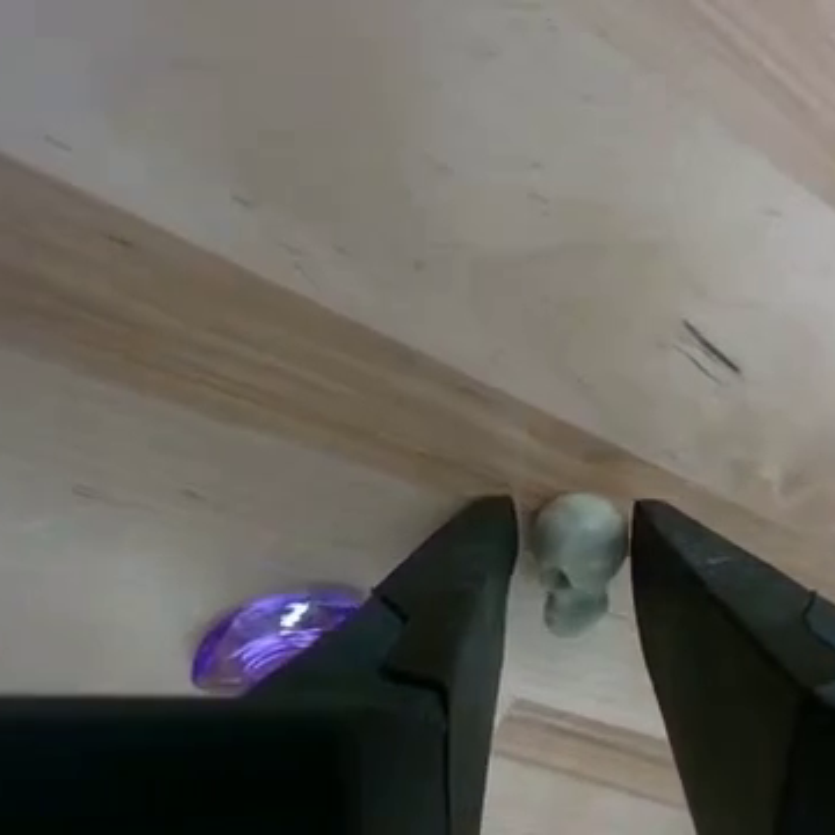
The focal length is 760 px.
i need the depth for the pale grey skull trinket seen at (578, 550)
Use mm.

107 millimetres.

